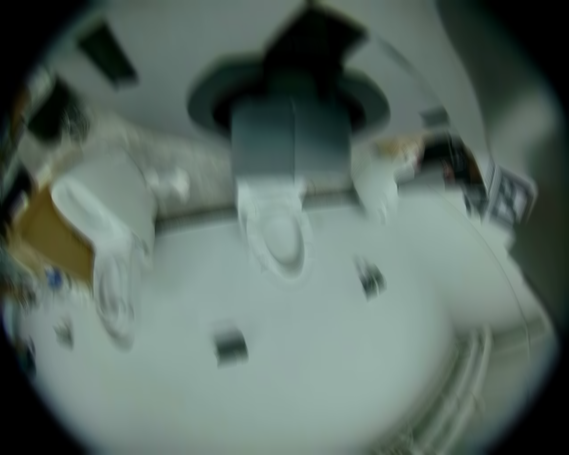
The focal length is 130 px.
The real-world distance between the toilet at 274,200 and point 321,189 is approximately 85.5cm.
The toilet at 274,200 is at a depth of 73.6cm.
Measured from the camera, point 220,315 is 69.3cm away.
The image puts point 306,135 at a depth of 6.4cm.
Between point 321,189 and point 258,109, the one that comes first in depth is point 258,109.
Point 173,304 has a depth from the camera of 64.8cm.
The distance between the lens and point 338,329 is 74.5cm.
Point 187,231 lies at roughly 96.9cm from the camera.
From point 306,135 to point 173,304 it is 109.1cm.
